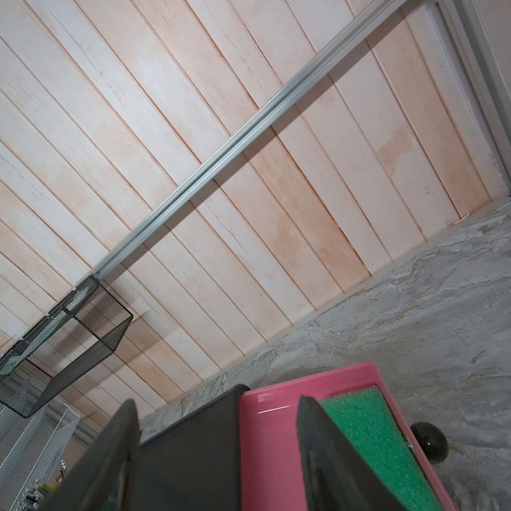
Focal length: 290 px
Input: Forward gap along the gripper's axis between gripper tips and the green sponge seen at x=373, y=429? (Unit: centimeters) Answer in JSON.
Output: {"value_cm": 11.7}
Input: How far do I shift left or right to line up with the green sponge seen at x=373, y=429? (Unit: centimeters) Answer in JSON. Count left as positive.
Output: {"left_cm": -14.9}
